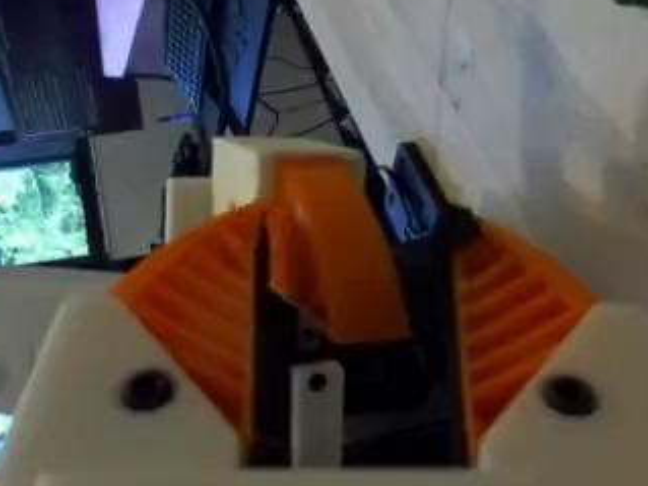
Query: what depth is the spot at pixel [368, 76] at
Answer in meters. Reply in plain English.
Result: Looks like 0.569 metres.
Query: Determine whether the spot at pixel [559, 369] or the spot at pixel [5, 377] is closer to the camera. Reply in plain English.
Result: The nearer one is the spot at pixel [559, 369].
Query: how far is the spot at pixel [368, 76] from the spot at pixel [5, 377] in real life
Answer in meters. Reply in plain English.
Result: approx 0.364 metres
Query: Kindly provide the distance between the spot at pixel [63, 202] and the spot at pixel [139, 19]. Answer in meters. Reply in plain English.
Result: They're about 2.164 metres apart.
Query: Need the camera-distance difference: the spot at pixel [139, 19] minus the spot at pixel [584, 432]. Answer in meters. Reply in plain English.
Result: The spot at pixel [139, 19] is 1.771 metres farther back.
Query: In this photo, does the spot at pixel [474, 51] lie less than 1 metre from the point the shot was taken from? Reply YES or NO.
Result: YES
